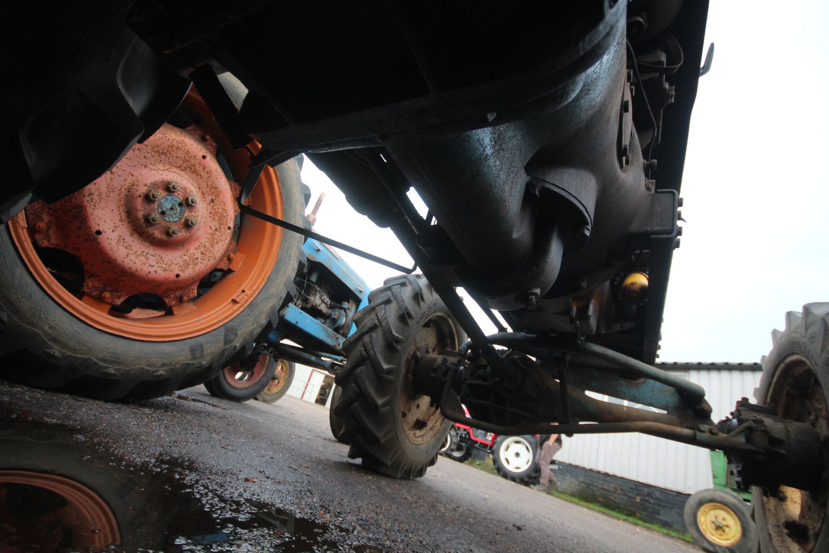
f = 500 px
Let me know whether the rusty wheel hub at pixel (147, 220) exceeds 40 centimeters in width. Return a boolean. true
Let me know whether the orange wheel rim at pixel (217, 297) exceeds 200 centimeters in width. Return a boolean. false
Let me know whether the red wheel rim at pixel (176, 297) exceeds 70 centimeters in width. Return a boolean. true
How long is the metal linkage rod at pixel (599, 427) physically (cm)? 105.9 centimeters
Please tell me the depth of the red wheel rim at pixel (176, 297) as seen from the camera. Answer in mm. 1815 millimeters
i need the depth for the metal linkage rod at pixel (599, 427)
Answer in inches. 65.4 inches
